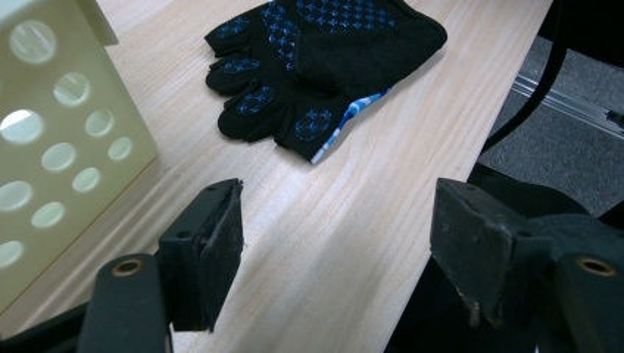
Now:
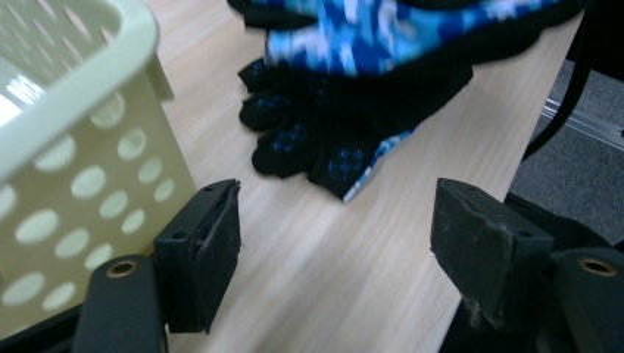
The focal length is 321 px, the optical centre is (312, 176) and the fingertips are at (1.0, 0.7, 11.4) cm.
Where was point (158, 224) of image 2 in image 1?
[116, 185]
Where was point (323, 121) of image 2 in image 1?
[291, 83]
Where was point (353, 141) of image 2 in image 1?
[322, 102]
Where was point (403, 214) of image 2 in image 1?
[374, 174]
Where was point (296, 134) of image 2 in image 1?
[263, 96]
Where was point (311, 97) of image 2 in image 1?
[280, 60]
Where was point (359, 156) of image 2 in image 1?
[327, 117]
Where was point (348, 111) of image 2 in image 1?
[316, 71]
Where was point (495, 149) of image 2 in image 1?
[468, 112]
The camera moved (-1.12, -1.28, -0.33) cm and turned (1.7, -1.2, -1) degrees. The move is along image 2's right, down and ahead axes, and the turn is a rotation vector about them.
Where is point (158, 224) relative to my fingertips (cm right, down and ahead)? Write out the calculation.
Match in image 1: (116, 185)
Lens distortion: small
Corrected for the turn = (116, 185) rotated by (-1.7, 1.2, 1) degrees = (125, 191)
Shift in x = 125 - 158 = -33 px
Pixels from centre = 125 - 312 = -187 px
Depth = (focal length * move right - pixels from centre * move ahead) / shift = (321 * (-1.12) - (-187) * (-0.33)) / (-33) = (-359.52 - 61.71) / (-33) = -421.23 / (-33) = 12.8 cm
Right of the camera = (x - centre x) * depth / focal length = (158 - 312) * 12.8 / 321 = -6.1 cm
Down from the camera = (y - centre y) * depth / focal length = (224 - 176) * 12.8 / 321 = 1.9 cm
Offset = (right, down, depth) - fingertips = (-6.1, 1.9, 12.8) - (1.0, 0.7, 11.4) = (-7.1, 1.2, 1.4) cm
Between the fingers? no
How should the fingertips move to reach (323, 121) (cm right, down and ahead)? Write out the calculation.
Match in image 1: (291, 83)
Lens distortion: small
Corrected for the turn = (291, 83) rotated by (-1.7, 1.2, 1) degrees = (299, 93)
Shift in y = 93 - 121 = -28 px
Pixels from centre = 93 - 176 = -83 px
Depth = (focal length * move down - pixels from centre * move ahead) / shift = (321 * (-1.28) - (-83) * (-0.33)) / (-28) = (-410.88 - 27.39) / (-28) = -438.27 / (-28) = 15.7 cm
Right of the camera = (x - centre x) * depth / focal length = (323 - 312) * 15.7 / 321 = 0.5 cm
Down from the camera = (y - centre y) * depth / focal length = (121 - 176) * 15.7 / 321 = -2.7 cm
Offset = (right, down, depth) - fingertips = (0.5, -2.7, 15.7) - (1.0, 0.7, 11.4) = (-0.5, -3.4, 4.3) cm
Between the fingers? no
